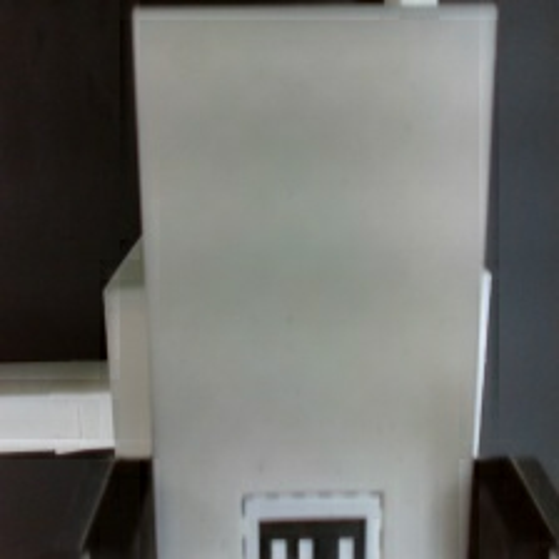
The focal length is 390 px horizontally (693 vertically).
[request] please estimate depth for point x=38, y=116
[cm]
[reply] 23.7 centimetres
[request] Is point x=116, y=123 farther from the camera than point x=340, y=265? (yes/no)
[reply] yes
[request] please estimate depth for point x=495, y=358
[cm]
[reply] 28.2 centimetres
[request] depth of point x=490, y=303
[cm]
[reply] 27.6 centimetres
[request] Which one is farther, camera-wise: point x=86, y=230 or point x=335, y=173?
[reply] point x=86, y=230
